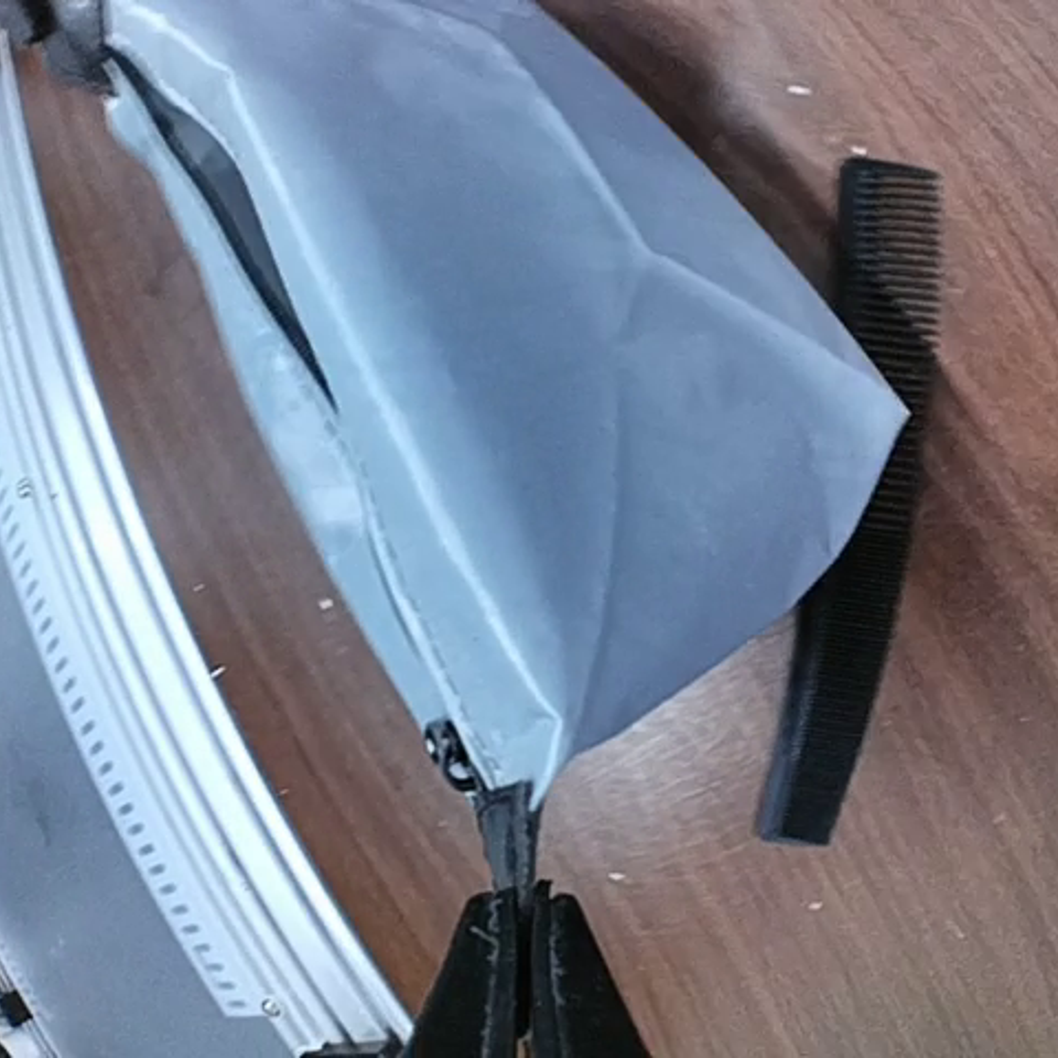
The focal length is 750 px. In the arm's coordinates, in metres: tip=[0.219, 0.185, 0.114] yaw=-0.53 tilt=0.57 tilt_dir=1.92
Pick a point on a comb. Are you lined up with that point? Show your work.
Comb: pixel (889, 203)
Where the gripper would land: (700, 708)
Offset right in the picture ≈ 0.052 m
Offset up in the picture ≈ 0.123 m
Picture right, in the arm's axes = (cos(yaw), sin(yaw)) = (cos(-0.53), sin(-0.53)) = (0.863, -0.506)
Picture up, in the arm's axes = (-sin(yaw), cos(yaw)) = (0.506, 0.863)
Move = offset right * picture right + offset up * picture up = 0.052 * (0.863, -0.506) + 0.123 * (0.506, 0.863) = (0.107, 0.080) m
New position = tip + move = (0.219, 0.185) + (0.107, 0.080) = (0.326, 0.265) m
Distance to move = sqrt(0.107^2 + 0.080^2) = 0.134 m
Lined up (within 0.02 m)? 0.134 >= 0.02, so no
